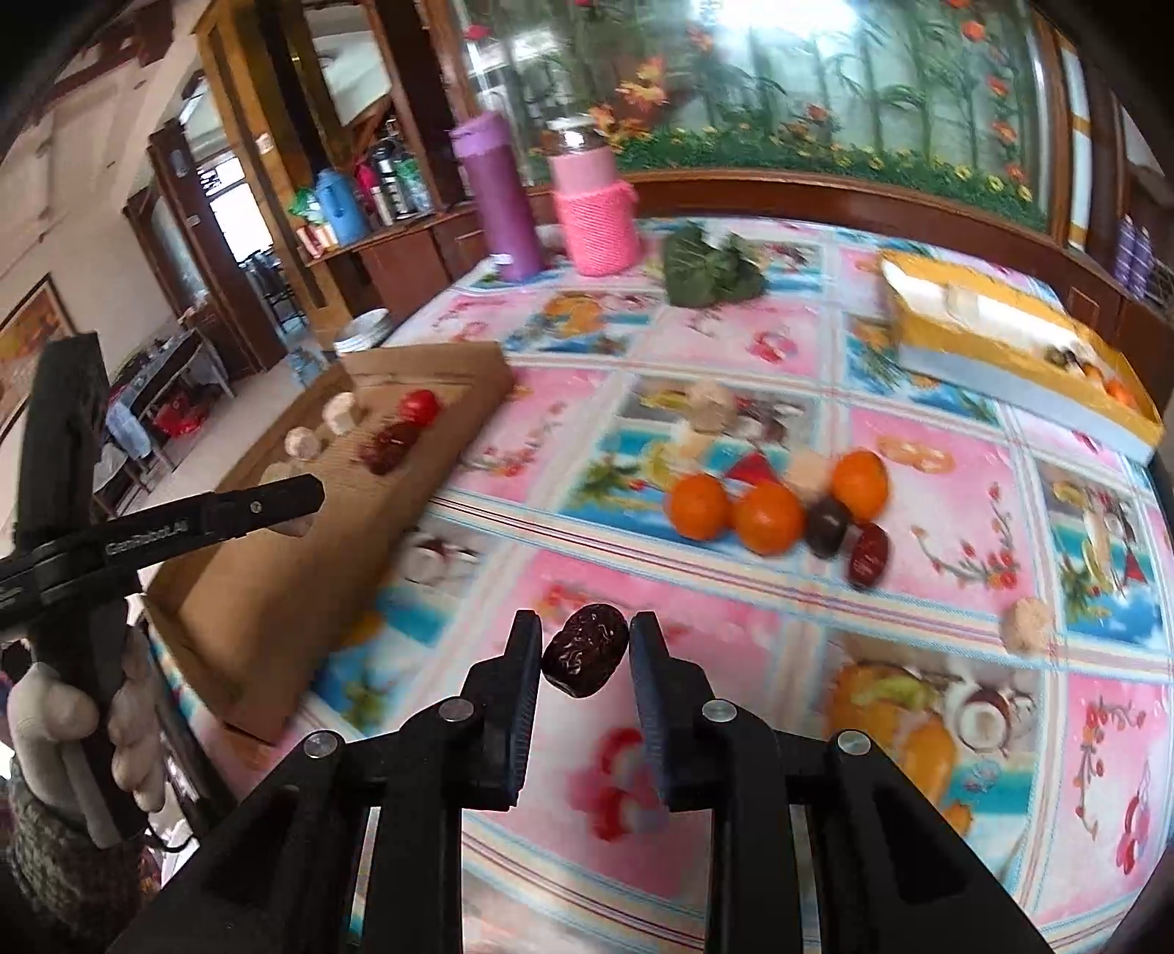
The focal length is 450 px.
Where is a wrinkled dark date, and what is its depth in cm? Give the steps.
Position in the image: (585, 650)
Edge pixels: (560, 630), (615, 668)
Apparent size = √((615 - 560)² + (668 - 630)²) = 67 px
Actual size ≈ 1.8 cm
Depth = focal length × actual size / apparent size = 450 × 1.8 / 67 = 12.1 cm
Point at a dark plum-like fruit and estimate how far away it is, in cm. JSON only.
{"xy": [826, 527], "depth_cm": 17.6}
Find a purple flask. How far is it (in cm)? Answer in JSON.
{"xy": [500, 206], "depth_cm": 43.0}
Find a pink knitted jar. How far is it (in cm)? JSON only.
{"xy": [595, 213], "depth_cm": 39.2}
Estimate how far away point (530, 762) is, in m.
0.157
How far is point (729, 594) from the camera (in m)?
0.188
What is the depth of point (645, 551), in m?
0.213
